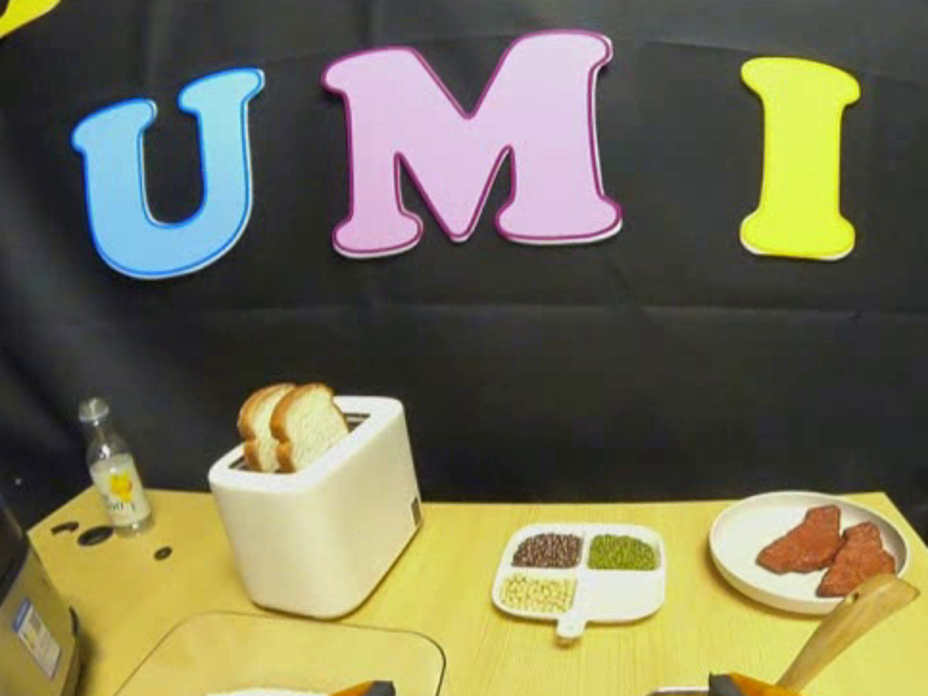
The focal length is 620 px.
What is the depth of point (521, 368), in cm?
76.2
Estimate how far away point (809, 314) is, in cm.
73.9
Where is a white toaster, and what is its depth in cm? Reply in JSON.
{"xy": [323, 523], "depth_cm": 48.6}
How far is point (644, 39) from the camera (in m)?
0.617
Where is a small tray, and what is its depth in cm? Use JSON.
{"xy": [613, 596], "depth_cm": 51.9}
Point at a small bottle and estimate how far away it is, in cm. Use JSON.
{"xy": [110, 456], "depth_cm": 61.0}
